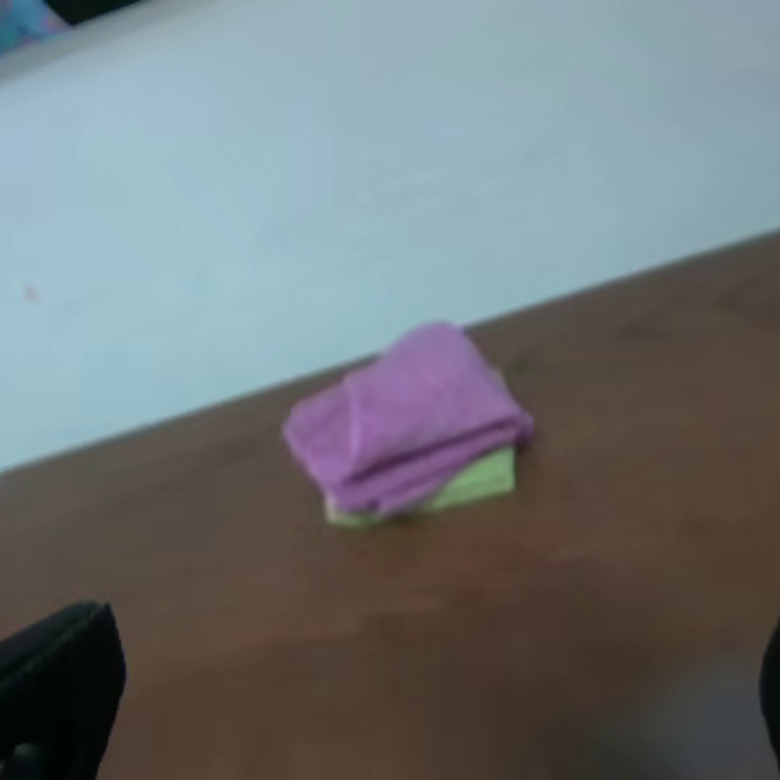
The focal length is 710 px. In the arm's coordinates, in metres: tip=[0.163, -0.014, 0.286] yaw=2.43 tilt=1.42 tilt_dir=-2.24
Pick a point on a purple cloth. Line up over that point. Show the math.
Purple cloth: pixel (417, 412)
Spot straight below the gripper: below the image
Error right in the image ≈ -0.073 m
Error up in the image ≈ 0.339 m
Image right, in the arm's axes = (cos(yaw), sin(yaw)) = (cos(2.43), sin(2.43)) = (-0.757, 0.653)
Image up, in the arm's axes = (-sin(yaw), cos(yaw)) = (-0.653, -0.757)
Move = error right · image right + error up · image up = -0.073 · (-0.757, 0.653) + 0.339 · (-0.653, -0.757) = (-0.166, -0.304) m
Goal = tip + move = (0.163, -0.014) + (-0.166, -0.304) = (-0.003, -0.318) m
Distance to move = √((-0.166)² + (-0.304)²) = 0.346 m
Lined up before moving (within 0.02 m)? 0.346 ≥ 0.02, so no
